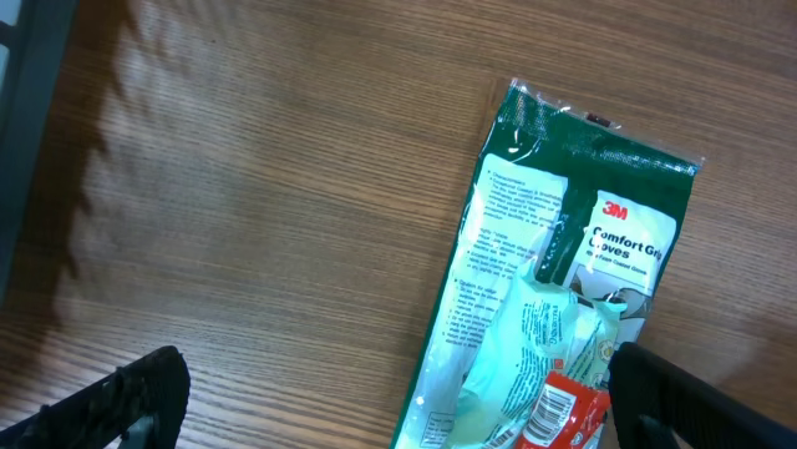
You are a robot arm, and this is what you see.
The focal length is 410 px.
Input: Where does the packet @ (568, 178) sit, left or right, with respect to the gripper? Tell me briefly.
Output: Looks like right.
Input: Looking down the gripper's axis, how far ahead of the tips is the packet @ (568, 178)? Give it in metres. A rough figure will do. Answer in a sentence.
Output: That'd be 0.16 m.
